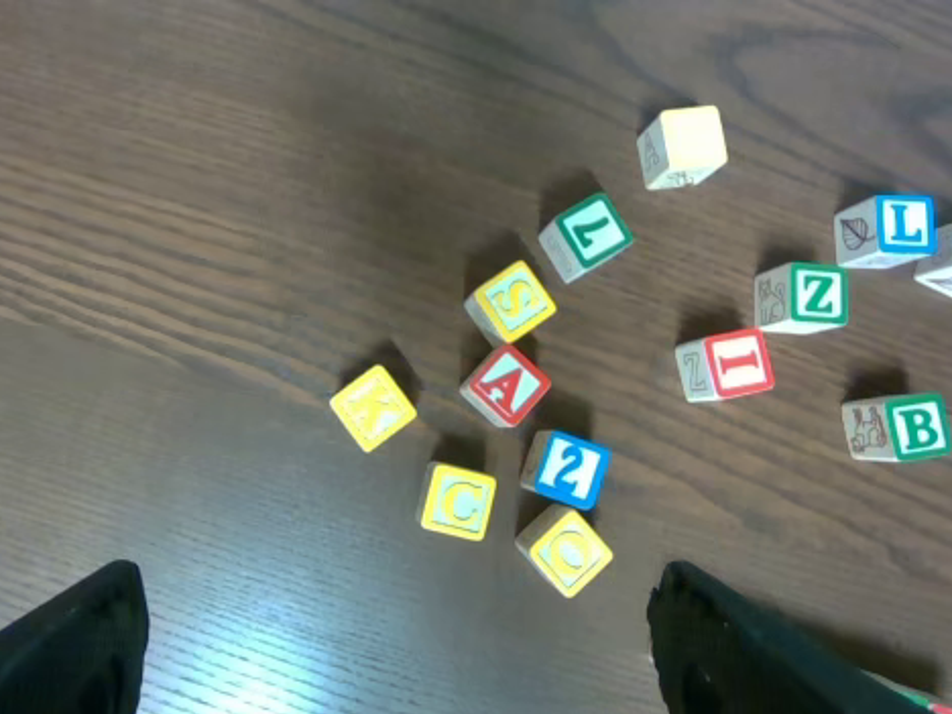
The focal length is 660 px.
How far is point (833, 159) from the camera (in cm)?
36.2
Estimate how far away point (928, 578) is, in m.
0.342
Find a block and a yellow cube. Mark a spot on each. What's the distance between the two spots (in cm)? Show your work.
Block: pixel (680, 143), depth ≈ 32.5 cm
Yellow cube: pixel (373, 407), depth ≈ 30.5 cm
Difference across the image ≈ 19.9 cm
Depth difference = 32.5 - 30.5 = 2.0 cm
Total distance = sqrt(difference across the image^2 + depth difference^2) = sqrt(19.9^2 + 2.0^2) = 20.0 cm
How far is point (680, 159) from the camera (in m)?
0.324
